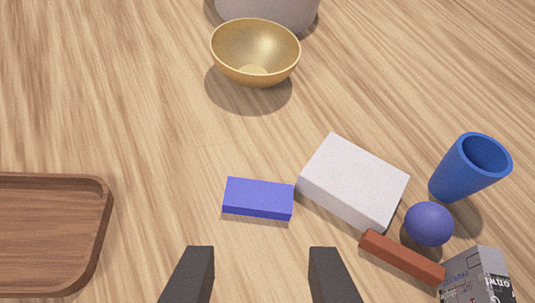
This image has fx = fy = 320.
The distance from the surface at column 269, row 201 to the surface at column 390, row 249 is 10.9 cm.
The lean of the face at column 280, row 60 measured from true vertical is 44°.
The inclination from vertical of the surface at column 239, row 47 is 43°.
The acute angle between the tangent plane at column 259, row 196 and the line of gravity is 90°.
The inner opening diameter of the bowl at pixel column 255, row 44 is 10.0 cm.
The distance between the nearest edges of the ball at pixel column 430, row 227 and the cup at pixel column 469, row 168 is 2.4 cm.
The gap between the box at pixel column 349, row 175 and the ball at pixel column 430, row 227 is 1.1 cm.
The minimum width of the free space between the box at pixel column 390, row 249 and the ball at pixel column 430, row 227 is 1.1 cm.
